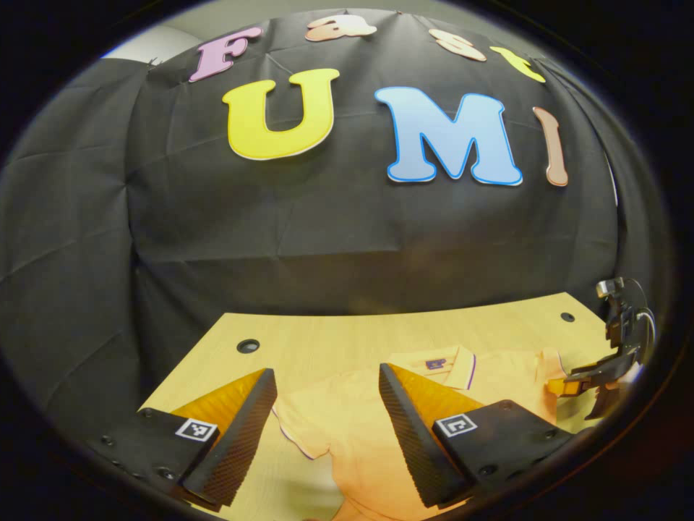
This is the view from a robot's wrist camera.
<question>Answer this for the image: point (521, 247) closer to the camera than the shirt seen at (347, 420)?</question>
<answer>no</answer>
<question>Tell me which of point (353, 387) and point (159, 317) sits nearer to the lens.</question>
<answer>point (353, 387)</answer>
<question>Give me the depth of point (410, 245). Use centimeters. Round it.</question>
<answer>57 centimetres</answer>
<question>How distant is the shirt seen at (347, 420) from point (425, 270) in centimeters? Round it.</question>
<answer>44 centimetres</answer>
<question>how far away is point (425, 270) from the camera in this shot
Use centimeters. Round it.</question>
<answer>58 centimetres</answer>
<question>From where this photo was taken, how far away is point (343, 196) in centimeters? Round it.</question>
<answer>55 centimetres</answer>
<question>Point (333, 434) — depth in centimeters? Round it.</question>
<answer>25 centimetres</answer>
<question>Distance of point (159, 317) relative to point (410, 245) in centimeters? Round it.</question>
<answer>92 centimetres</answer>
